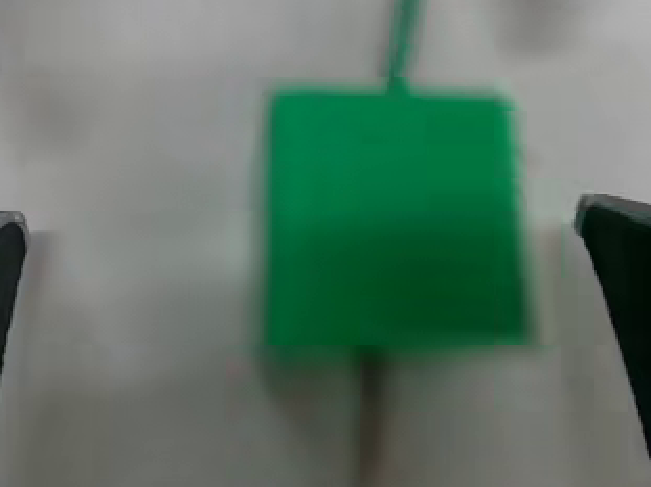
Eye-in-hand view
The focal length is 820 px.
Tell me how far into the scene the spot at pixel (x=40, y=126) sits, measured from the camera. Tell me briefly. About 0.109 m.
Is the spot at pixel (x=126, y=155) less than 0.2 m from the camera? Yes
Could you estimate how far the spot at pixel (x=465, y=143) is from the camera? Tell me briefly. Depth: 0.098 m.
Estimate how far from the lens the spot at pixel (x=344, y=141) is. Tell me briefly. It's about 0.096 m away.
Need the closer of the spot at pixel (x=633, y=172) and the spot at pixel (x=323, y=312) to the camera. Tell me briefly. The nearer one is the spot at pixel (x=323, y=312).
